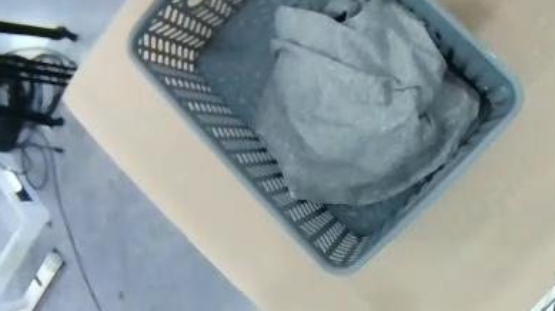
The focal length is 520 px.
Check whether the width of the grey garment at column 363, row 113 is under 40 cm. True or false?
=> True
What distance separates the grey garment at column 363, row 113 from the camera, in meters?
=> 0.458 m
